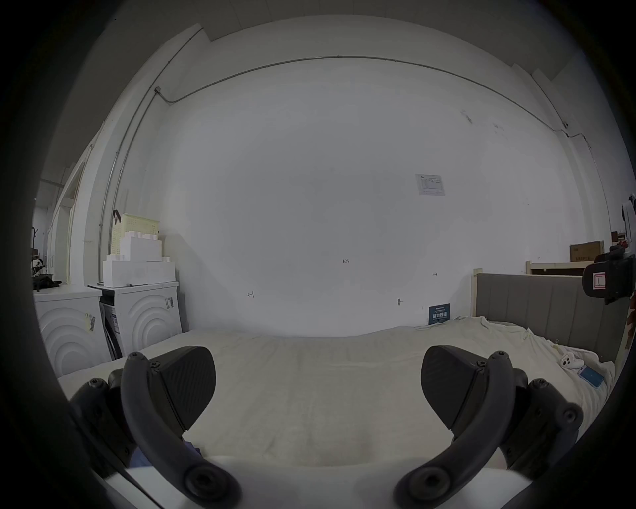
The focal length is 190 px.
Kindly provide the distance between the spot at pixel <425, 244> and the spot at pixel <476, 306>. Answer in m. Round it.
0.58

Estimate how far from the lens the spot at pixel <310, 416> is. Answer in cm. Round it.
40

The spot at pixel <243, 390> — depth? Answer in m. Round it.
0.51

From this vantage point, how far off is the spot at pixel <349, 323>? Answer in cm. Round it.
113

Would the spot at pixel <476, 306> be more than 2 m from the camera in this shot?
No.

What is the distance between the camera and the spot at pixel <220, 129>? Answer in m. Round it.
1.30

